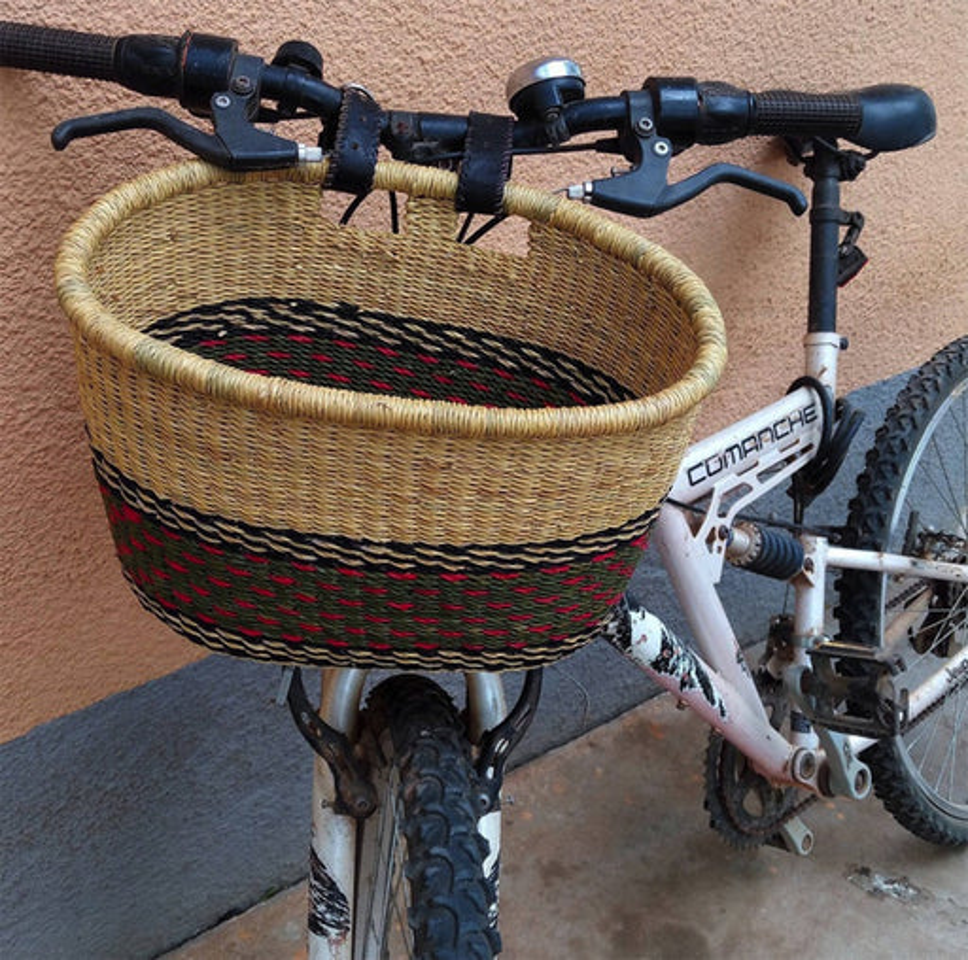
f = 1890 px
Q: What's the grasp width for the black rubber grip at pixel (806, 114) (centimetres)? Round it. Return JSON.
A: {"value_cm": 3}
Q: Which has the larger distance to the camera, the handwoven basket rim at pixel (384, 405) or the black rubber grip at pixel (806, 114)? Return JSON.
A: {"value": "black rubber grip"}
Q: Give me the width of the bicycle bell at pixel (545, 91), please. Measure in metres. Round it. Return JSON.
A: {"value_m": 0.05}
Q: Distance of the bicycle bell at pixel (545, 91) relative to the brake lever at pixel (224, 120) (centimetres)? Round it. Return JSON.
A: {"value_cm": 21}
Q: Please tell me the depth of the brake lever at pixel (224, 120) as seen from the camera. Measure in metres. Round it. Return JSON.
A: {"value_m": 1.13}
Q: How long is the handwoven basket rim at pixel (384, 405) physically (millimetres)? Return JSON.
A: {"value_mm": 352}
